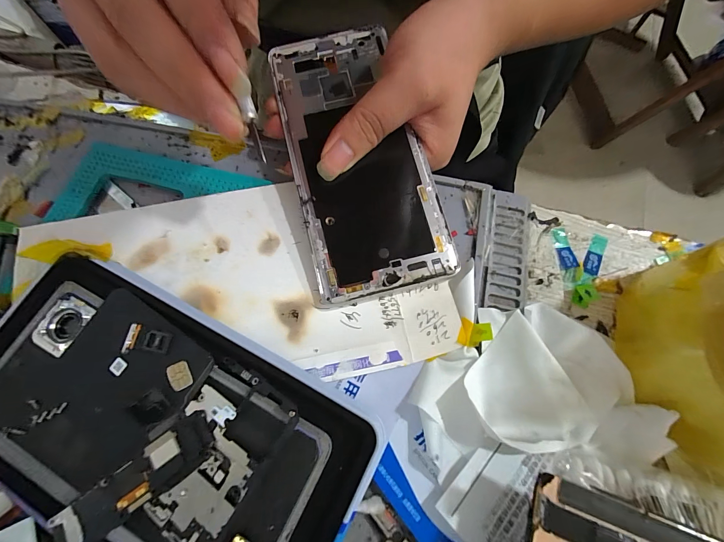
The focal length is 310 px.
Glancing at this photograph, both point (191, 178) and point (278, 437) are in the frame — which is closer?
point (278, 437)

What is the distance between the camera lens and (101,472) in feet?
0.43

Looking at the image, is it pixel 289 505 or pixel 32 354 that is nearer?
pixel 289 505

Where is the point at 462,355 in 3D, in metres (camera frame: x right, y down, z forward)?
(0.048, 0.041, 0.149)

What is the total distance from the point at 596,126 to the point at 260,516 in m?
1.43

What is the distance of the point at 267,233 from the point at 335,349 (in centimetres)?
7.7

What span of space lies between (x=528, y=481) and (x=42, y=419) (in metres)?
0.22

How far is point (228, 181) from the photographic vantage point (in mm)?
194

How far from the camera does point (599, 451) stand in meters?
0.14

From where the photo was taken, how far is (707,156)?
1020mm

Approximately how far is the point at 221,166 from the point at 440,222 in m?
0.15

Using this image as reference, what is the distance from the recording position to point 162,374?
0.14m

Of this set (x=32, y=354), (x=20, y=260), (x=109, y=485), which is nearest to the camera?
(x=109, y=485)

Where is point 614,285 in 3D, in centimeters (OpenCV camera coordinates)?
(14.3, 0.8, 17.6)

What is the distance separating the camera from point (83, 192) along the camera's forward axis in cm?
19.6

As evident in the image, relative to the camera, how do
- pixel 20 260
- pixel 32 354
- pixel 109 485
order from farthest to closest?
pixel 20 260, pixel 32 354, pixel 109 485

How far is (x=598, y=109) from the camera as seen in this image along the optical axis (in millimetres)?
1086

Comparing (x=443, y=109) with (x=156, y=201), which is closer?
(x=443, y=109)

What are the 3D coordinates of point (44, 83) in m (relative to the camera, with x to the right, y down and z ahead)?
(-0.253, -0.150, 0.247)

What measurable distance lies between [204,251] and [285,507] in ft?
0.43

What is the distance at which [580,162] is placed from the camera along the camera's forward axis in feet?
3.63

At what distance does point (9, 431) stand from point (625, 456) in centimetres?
27.4

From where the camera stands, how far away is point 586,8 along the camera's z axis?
0.20 metres
